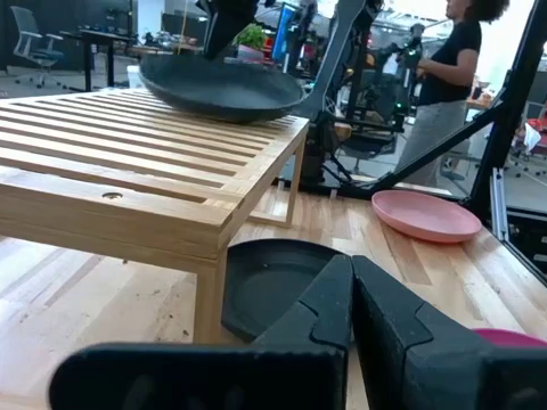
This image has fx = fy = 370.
To center the black plate at (228,91) on the gripper's axis, what sideways and vertical motion is required (mm)?
Answer:
137 mm left; 33 mm up
distance from camera to the black plate at (228,91) (mm)?
Answer:
500 mm
